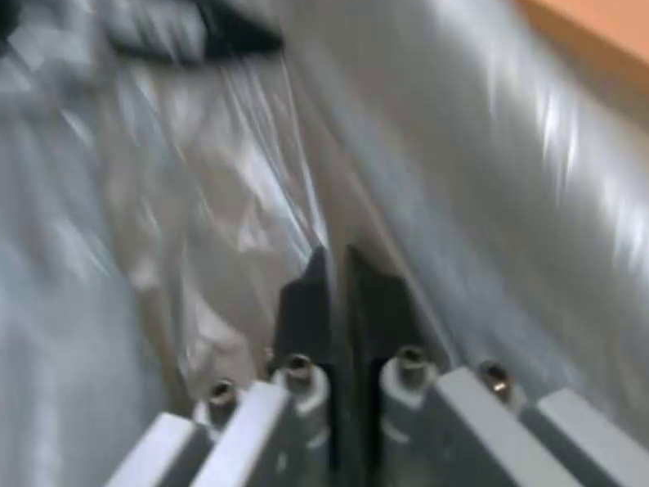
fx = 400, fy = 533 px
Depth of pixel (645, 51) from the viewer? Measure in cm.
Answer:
Pixel (645, 51) appears at a camera distance of 24.1 centimetres.
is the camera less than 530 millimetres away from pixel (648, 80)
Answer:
yes
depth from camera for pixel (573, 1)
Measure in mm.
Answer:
From the lens, pixel (573, 1) is about 275 millimetres away.
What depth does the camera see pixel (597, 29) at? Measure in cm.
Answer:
Measured from the camera, pixel (597, 29) is 25.2 centimetres away.
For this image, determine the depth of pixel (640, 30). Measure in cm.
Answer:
Pixel (640, 30) appears at a camera distance of 26.0 centimetres.
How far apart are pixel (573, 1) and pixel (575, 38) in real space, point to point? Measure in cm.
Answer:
A string stretched from pixel (573, 1) to pixel (575, 38) would measure 2.9 centimetres.
